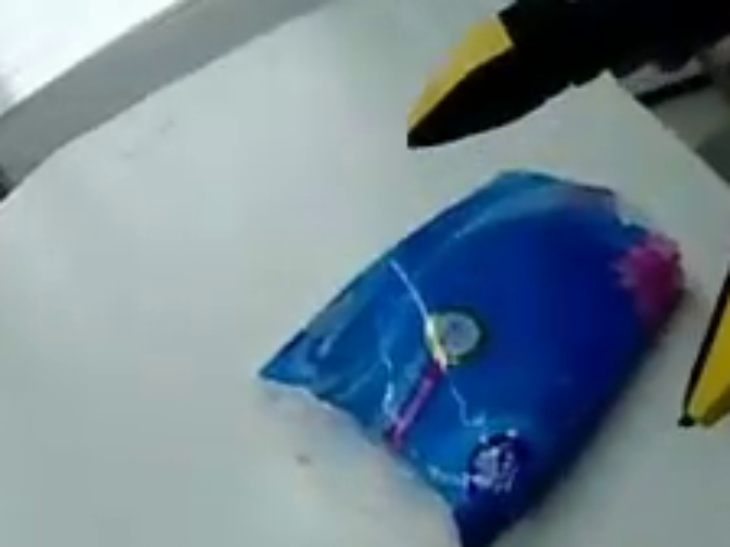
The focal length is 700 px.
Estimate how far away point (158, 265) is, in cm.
52.9
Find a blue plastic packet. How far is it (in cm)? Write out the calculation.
Position in the image: (480, 346)
Edge pixels: (399, 246), (595, 423)
Apparent span = sqrt((595 - 399)^2 + (423 - 246)^2) = 264 px
Actual span ≈ 8.4 cm
Distance from the camera = focal length * actual span / apparent span = 700 * 8.4 / 264 = 22.3 cm
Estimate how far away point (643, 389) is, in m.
0.214
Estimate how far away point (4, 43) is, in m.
2.047
